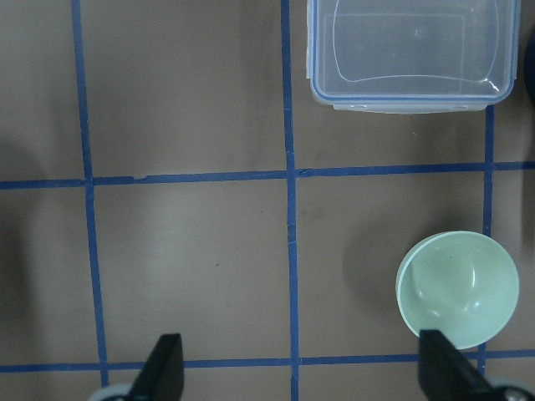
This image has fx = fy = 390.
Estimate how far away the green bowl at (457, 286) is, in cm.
44.1
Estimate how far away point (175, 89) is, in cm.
45.4
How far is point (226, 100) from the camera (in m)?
0.455
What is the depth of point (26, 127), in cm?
46.0
